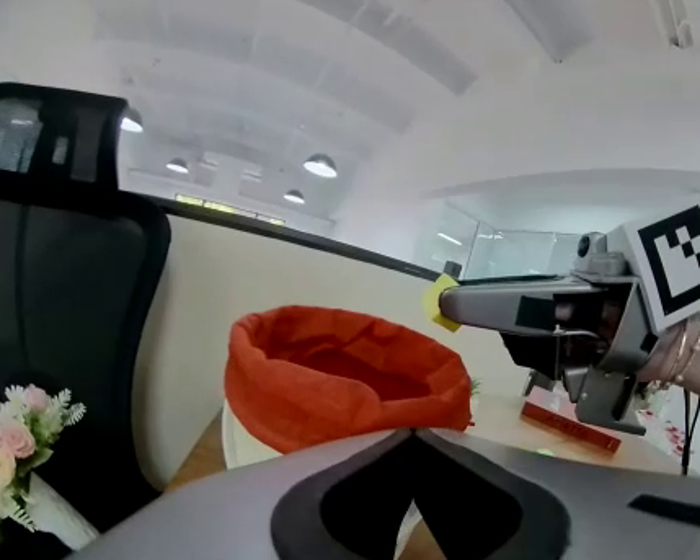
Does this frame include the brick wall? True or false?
False

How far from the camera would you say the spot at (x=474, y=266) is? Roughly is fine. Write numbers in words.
Three hundred ninety-nine centimetres

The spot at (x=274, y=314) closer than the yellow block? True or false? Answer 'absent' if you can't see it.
False

